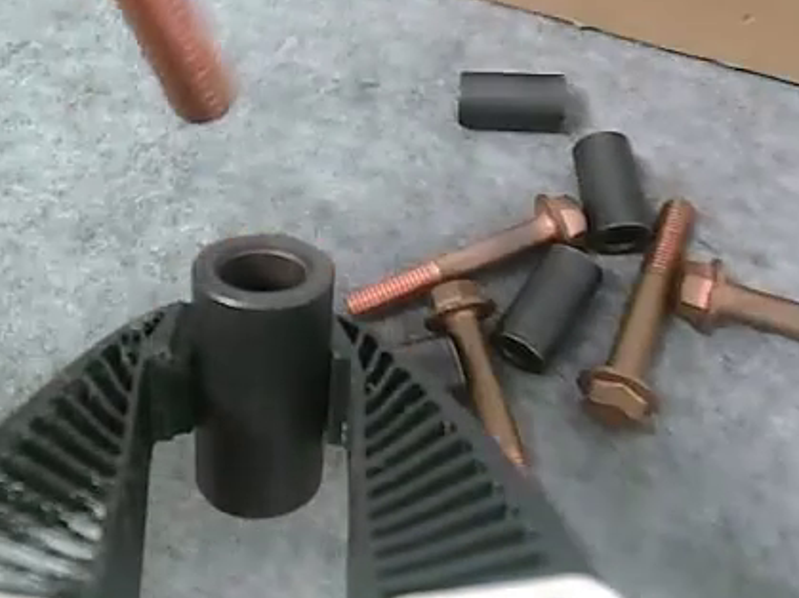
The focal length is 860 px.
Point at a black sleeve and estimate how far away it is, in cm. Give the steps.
Position in the image: (258, 395)
Edges: (255, 235), (255, 517)
Apparent size = 517 - 235 = 282 px
Physical size ≈ 4.3 cm
Distance from the camera = focal length · physical size / apparent size = 860 · 4.3 / 282 = 13.1 cm
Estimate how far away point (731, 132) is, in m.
0.277
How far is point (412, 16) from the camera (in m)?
0.325
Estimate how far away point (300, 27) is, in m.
0.329
